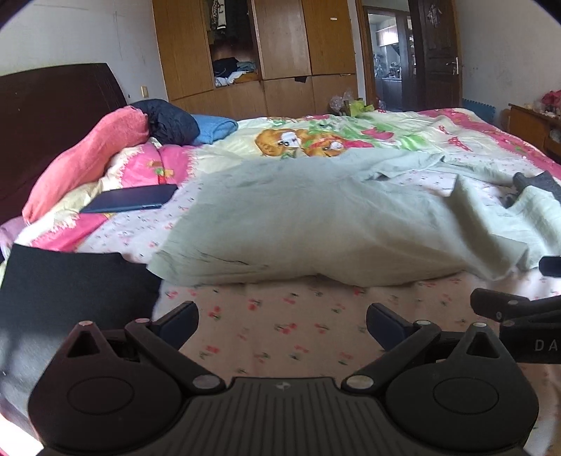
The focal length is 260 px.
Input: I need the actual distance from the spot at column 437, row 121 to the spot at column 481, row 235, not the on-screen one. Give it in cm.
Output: 82.3 cm.
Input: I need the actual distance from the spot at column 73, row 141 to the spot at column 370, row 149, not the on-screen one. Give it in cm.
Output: 104.8 cm.
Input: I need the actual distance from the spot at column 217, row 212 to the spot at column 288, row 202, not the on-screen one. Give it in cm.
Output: 10.4 cm.
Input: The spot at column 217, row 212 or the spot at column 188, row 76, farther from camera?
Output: The spot at column 188, row 76.
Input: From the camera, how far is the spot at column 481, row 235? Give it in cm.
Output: 24.9 cm.
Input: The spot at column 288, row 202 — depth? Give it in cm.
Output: 38.1 cm.
